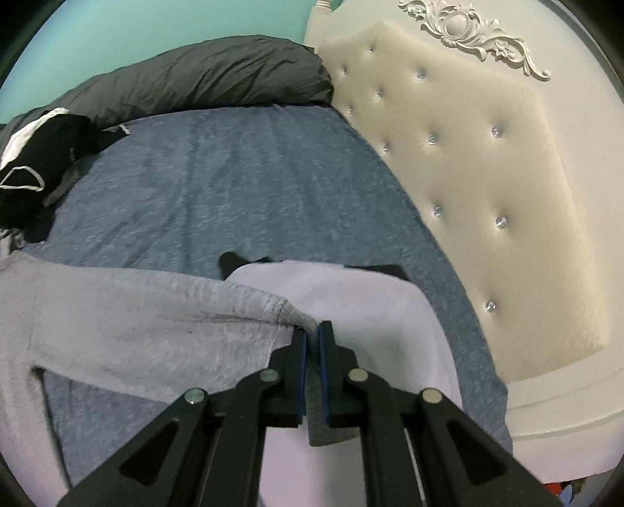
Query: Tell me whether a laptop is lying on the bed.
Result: No, there is no laptop on the bed.
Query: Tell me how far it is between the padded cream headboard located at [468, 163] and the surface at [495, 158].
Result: 5.3 centimetres.
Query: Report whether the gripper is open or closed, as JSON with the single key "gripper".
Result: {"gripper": "closed"}
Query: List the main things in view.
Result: Bed, tufted headboard, sheet, clothes, dark bedding, gripper
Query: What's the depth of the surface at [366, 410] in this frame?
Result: 6.7 centimetres.
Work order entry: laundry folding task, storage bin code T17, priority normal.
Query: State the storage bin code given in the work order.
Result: The storage bin code is T17.
